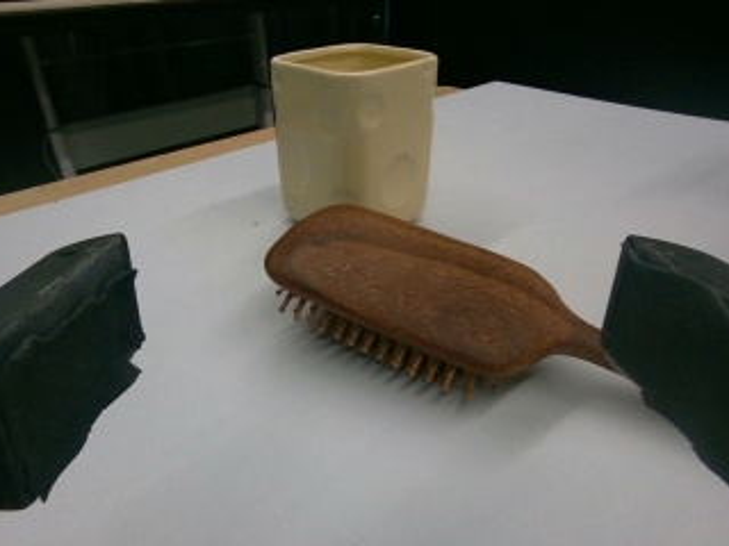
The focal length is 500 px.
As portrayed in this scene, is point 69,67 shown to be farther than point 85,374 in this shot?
Yes

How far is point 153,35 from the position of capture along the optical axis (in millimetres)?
1611

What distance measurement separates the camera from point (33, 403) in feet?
0.20

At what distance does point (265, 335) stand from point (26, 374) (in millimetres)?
192

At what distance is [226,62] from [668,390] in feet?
6.58

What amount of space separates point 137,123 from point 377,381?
168.5 centimetres

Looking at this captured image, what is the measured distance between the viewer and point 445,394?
22.0 cm

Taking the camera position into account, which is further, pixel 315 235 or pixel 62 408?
pixel 315 235

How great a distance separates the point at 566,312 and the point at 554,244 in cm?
12.9

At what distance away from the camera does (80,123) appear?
149.1 cm

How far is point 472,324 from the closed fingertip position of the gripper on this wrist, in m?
0.10

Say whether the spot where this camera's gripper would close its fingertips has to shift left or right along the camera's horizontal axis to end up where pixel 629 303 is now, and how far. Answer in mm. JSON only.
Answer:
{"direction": "right", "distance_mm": 39}

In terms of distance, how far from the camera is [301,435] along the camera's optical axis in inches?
7.86

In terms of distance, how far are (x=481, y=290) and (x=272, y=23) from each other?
6.067ft

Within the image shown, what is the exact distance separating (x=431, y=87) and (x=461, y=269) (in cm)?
13.3

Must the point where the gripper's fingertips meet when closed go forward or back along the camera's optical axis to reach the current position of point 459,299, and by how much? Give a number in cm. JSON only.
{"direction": "forward", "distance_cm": 9.8}

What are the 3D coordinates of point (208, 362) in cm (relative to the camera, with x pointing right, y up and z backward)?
(-7.5, -4.3, -23.4)

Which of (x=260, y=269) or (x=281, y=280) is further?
(x=260, y=269)

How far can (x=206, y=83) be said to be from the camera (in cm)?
179.9

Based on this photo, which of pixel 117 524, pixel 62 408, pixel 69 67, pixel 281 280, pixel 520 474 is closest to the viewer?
pixel 62 408

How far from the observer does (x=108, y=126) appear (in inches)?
61.10

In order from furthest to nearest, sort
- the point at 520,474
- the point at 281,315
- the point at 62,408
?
the point at 281,315
the point at 520,474
the point at 62,408

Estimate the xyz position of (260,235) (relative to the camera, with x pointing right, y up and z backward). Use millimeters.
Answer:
(-72, 26, -339)

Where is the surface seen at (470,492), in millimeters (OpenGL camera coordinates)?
(38, -79, -180)

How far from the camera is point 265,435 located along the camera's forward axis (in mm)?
199

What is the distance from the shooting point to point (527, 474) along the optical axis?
0.616 feet

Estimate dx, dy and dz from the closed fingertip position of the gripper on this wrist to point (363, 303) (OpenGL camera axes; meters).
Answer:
(-0.004, -0.011, -0.097)
